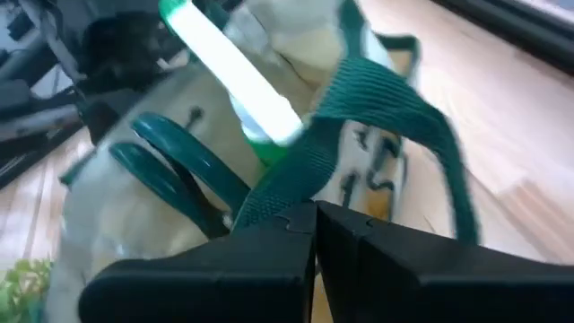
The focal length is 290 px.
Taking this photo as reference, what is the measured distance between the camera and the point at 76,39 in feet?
0.626

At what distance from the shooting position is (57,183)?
1.487 feet

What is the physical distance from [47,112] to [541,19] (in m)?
0.357

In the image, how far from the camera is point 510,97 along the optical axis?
0.216m

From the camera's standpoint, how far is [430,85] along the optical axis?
249mm

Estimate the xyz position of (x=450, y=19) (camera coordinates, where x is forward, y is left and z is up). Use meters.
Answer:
(0.271, -0.153, 0.135)

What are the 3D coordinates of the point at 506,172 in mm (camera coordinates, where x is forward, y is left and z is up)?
(195, -147, -6)

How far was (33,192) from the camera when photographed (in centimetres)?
47.4

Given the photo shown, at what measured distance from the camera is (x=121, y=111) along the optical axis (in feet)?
0.635

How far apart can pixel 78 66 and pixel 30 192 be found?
41.9cm

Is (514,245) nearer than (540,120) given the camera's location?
Yes

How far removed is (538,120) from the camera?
201 mm

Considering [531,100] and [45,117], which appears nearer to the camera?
[45,117]

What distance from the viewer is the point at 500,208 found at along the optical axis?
0.614 feet

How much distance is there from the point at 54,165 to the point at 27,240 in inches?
5.11

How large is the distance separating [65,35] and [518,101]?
32.1cm

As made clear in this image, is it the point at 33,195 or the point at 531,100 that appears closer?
the point at 531,100
